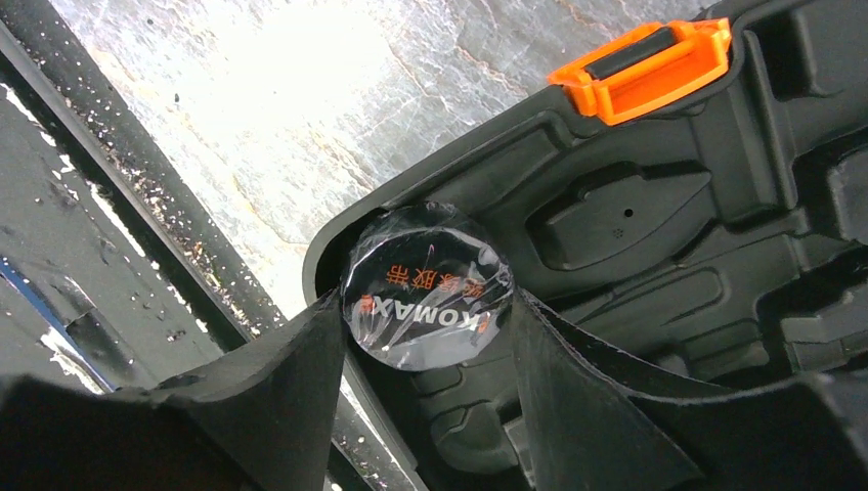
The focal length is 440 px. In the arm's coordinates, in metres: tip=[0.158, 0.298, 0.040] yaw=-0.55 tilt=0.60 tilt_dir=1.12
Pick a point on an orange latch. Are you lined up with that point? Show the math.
Orange latch: pixel (661, 61)
Going straight down, the gripper lands at: (428, 297)
Offset right in the picture ≈ 0.060 m
Offset up in the picture ≈ 0.072 m
Picture right, in the arm's axes = (cos(yaw), sin(yaw)) = (cos(-0.55), sin(-0.55)) = (0.853, -0.523)
Picture up, in the arm's axes = (-sin(yaw), cos(yaw)) = (0.523, 0.853)
Move = offset right × picture right + offset up × picture up = 0.060 × (0.853, -0.523) + 0.072 × (0.523, 0.853) = (0.089, 0.030) m
Target = tip + move = (0.158, 0.298) + (0.089, 0.030) = (0.247, 0.328) m
Length of the move = √(0.089² + 0.030²) = 0.094 m
Lined up (within 0.02 m)? 0.094 ≥ 0.02, so no
